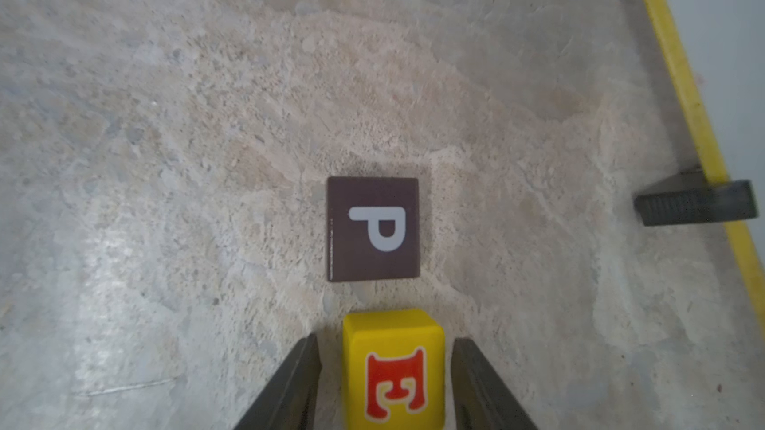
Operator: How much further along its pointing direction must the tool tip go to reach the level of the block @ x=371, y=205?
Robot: The block @ x=371, y=205 is 2.1 cm ahead.
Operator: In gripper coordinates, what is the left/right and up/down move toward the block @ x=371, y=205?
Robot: You'd move 0.5 cm to the left and 3.8 cm up.
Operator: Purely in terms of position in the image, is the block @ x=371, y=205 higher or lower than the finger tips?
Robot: In the image, the block @ x=371, y=205 appears higher than the finger tips.
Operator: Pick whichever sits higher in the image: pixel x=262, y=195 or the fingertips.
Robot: In the image, pixel x=262, y=195 appears higher than the fingertips.
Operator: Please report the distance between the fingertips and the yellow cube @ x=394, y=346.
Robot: 1.8 cm from the fingertips.
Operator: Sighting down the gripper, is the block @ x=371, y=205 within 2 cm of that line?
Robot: Nope.
